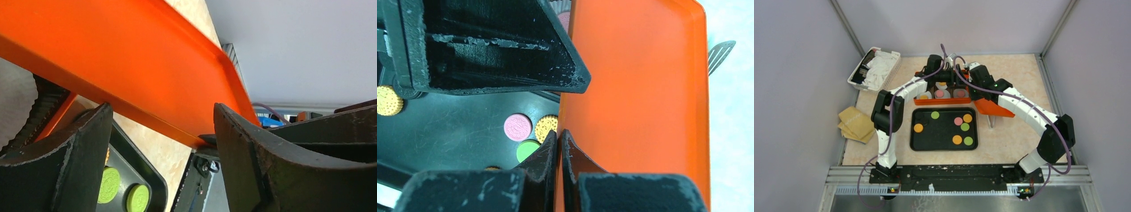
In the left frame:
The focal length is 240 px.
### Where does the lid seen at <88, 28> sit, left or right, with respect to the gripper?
left

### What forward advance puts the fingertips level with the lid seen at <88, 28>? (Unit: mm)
around 67 millimeters

